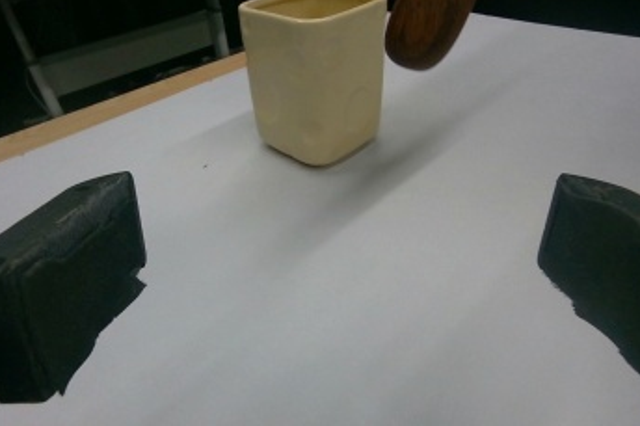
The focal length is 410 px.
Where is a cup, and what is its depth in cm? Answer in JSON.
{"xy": [311, 25], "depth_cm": 24.0}
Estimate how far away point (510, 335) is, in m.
0.197
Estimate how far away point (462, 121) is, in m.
0.358
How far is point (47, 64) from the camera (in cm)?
139.4
